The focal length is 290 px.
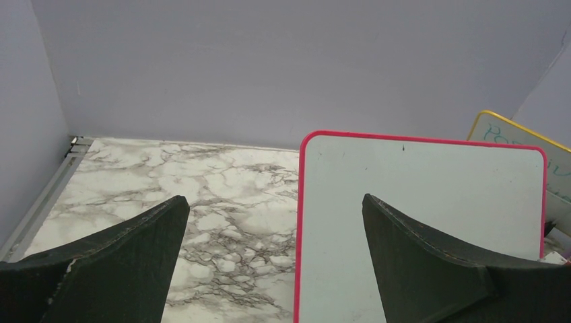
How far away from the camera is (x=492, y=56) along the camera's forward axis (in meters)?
0.74

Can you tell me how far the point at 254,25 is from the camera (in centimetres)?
59.4

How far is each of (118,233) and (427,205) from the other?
38.1cm

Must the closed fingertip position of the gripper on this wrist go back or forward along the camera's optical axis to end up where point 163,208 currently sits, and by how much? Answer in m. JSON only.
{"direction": "back", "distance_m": 0.031}

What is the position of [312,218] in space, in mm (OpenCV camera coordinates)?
(27, 59, 326)

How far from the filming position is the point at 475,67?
74.8cm

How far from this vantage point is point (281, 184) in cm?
66.6

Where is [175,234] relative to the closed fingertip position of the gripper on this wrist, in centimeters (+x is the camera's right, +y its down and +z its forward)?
(-4.3, 1.2, -2.0)

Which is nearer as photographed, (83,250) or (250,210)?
(83,250)

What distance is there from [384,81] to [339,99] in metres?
0.12

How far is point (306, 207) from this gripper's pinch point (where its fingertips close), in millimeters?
178

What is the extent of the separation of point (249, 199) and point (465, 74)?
642mm

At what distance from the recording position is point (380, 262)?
12.1 cm

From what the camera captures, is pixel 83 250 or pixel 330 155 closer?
pixel 83 250

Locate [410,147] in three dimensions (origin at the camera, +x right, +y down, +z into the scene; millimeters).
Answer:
(161, -24, 383)

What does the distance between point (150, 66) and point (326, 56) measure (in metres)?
0.38

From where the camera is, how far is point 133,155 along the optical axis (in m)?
0.64

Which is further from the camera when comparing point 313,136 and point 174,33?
point 174,33

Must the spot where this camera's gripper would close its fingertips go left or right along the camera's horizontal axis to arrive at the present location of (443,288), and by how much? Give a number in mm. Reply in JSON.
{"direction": "right", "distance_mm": 46}

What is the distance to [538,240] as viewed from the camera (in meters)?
0.40

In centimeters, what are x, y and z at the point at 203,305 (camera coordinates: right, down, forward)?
(-12.1, 20.0, 41.3)

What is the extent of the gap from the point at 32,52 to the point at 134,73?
162mm

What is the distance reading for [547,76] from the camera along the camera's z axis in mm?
793

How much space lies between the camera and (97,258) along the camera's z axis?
0.08m

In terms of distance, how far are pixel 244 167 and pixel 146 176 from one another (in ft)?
0.69

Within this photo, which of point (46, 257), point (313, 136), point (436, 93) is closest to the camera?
point (46, 257)

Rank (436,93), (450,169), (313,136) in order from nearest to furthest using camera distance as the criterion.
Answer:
(313,136)
(450,169)
(436,93)
